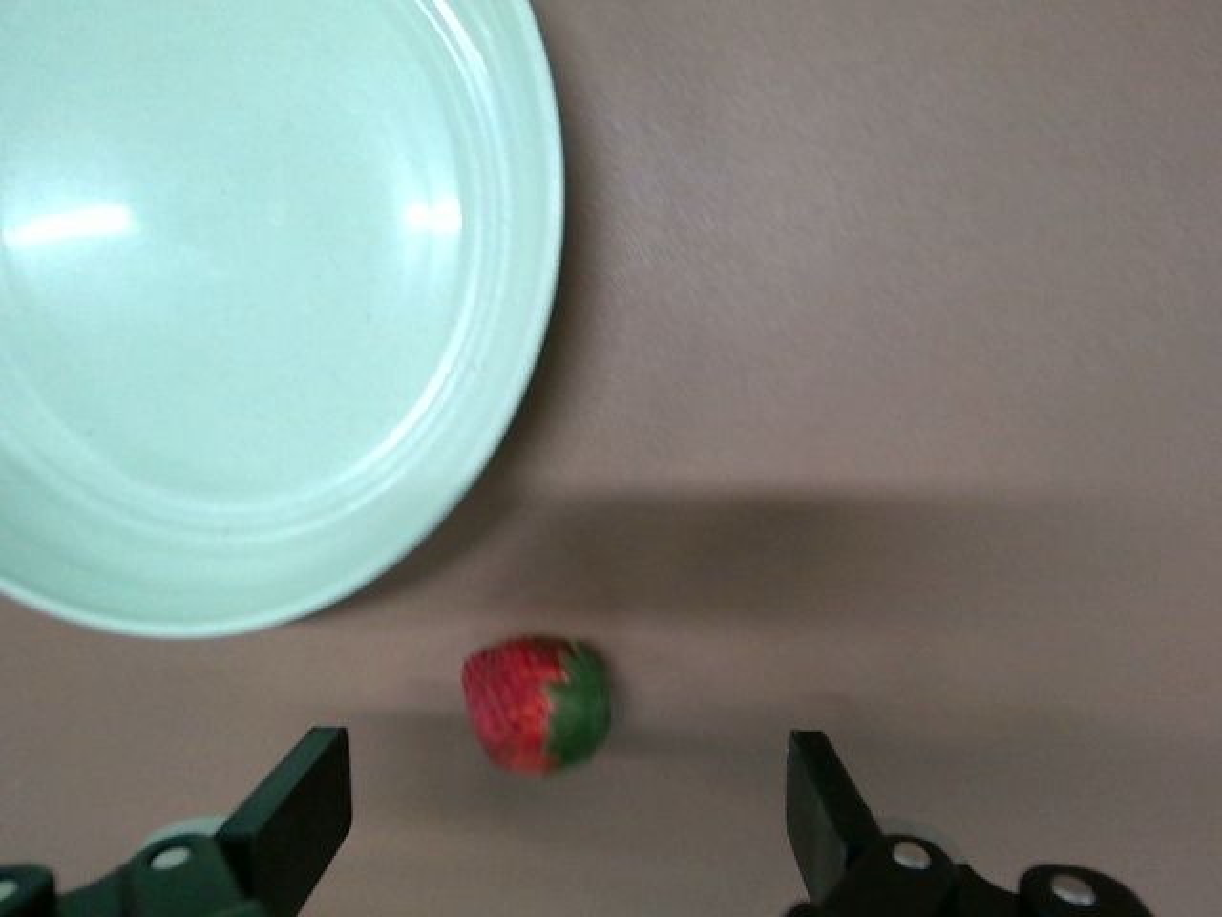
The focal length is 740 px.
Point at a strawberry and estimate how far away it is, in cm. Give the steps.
Location: (537, 688)
Opposite edges: (472, 719), (606, 686)
Apparent size = √((606 - 472)² + (719 - 686)²) = 138 px
True size ≈ 3.2 cm
Distance from the camera = focal length · true size / apparent size = 740 · 3.2 / 138 = 17.2 cm
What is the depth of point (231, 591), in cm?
17.8
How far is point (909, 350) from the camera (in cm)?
16.7
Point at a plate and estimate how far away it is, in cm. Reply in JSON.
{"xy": [281, 211], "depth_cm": 17.9}
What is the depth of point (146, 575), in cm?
18.4
